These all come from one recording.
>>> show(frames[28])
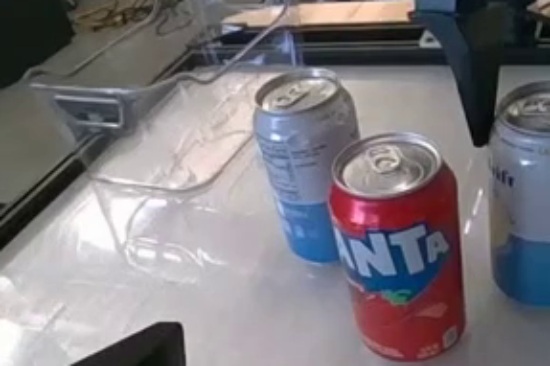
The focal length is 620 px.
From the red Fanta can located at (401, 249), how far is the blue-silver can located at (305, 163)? Approx. 11.5 cm.
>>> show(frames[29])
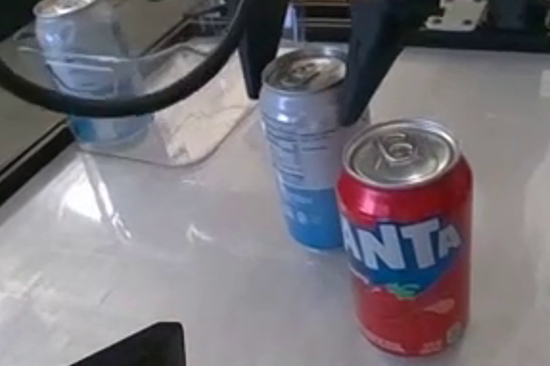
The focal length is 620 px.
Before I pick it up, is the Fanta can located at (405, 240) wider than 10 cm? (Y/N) N.
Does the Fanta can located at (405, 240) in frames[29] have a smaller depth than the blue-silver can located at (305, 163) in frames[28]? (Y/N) Y.
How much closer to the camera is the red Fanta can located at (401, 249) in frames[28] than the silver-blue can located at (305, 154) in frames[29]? 7.9 cm.
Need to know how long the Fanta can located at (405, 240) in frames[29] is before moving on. Approx. 12.5 cm.
